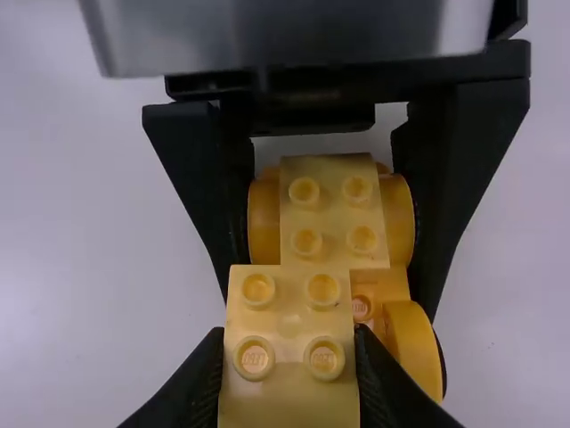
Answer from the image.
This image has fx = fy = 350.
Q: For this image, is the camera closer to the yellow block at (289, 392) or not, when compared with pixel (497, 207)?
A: yep
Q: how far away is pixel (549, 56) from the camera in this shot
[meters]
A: 0.187 m
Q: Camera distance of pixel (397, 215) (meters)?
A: 0.109 m
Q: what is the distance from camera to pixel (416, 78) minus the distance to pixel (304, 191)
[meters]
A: -0.024 m
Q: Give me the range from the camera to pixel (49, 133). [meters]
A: 0.179 m
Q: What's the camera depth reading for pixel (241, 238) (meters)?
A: 0.109 m
